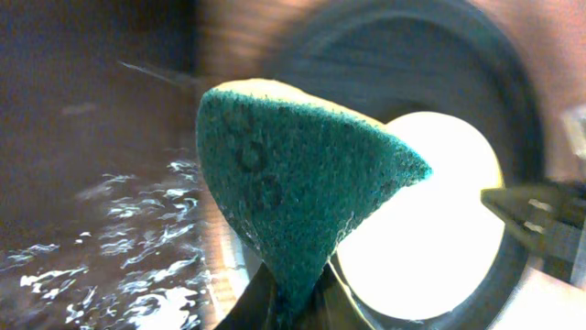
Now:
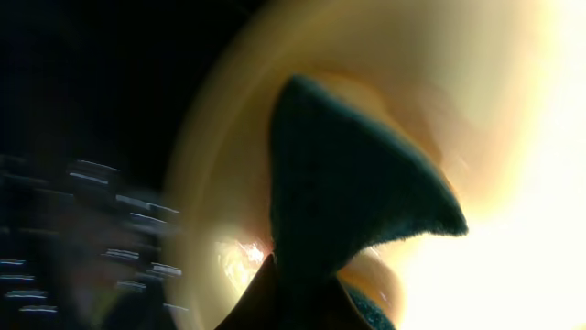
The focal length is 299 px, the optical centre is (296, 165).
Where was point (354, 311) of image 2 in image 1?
on the gripper
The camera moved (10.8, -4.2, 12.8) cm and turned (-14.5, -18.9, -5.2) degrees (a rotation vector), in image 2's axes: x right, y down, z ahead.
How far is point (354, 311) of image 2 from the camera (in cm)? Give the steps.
In image 1: it moves with the camera, so can't triangulate
Estimated depth ≈ 6.1 cm
